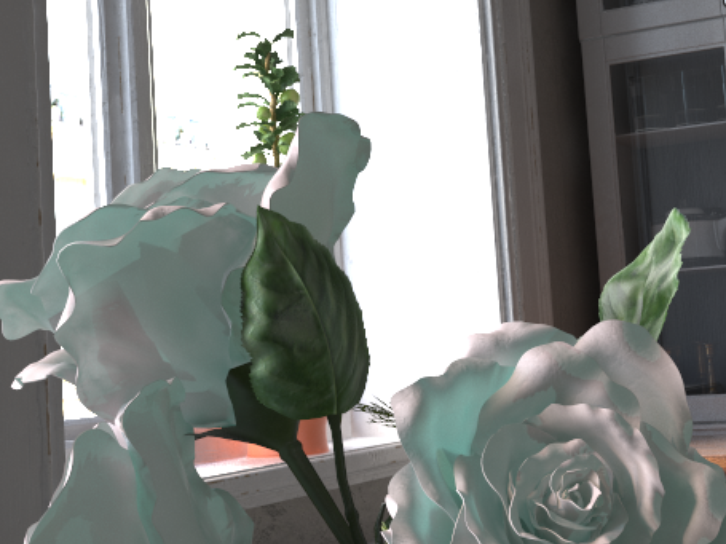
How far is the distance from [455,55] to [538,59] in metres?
0.33

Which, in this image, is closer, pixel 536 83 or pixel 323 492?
pixel 323 492

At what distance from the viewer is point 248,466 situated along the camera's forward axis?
7.93 feet

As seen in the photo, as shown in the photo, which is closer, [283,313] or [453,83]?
[283,313]

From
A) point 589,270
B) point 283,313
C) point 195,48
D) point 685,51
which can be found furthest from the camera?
point 195,48

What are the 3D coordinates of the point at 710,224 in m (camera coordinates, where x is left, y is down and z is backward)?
(-0.78, -0.11, -3.15)

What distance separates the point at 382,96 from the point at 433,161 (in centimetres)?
19

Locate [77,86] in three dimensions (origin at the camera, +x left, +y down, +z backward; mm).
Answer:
(1593, -1035, -7891)

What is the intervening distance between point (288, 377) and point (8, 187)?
4.56ft

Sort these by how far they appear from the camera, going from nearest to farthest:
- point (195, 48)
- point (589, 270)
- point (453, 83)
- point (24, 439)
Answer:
point (24, 439), point (453, 83), point (589, 270), point (195, 48)

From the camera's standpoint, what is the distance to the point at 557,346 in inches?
9.9

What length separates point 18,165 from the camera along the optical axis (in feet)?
5.44

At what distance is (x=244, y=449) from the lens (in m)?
2.72

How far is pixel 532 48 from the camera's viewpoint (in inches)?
122

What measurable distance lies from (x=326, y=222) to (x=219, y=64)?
8937 mm

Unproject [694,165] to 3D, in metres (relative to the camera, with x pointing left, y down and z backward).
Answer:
(-0.75, -0.24, -3.17)

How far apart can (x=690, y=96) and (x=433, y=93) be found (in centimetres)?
62

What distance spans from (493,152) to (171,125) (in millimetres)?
5909

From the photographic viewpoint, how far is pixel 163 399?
32cm

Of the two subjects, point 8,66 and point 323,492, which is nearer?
point 323,492

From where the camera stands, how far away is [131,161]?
8.19 feet

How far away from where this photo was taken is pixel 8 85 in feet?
5.43

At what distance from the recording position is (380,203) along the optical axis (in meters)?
3.05
